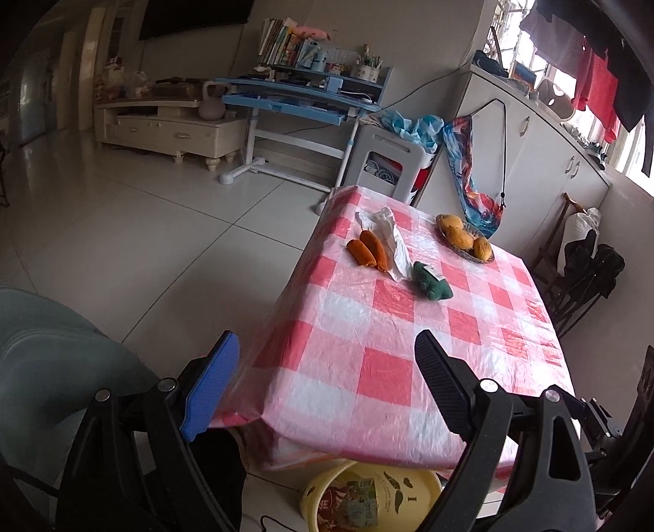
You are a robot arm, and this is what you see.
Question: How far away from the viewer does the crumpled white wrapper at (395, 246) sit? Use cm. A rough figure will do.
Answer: 36

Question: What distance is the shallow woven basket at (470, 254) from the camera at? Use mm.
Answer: 449

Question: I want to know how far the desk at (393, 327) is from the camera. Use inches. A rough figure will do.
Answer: 11

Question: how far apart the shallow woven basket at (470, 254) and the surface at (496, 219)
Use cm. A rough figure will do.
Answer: 94

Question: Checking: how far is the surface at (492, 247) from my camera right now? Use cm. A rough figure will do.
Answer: 51

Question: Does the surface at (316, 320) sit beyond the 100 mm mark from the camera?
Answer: yes

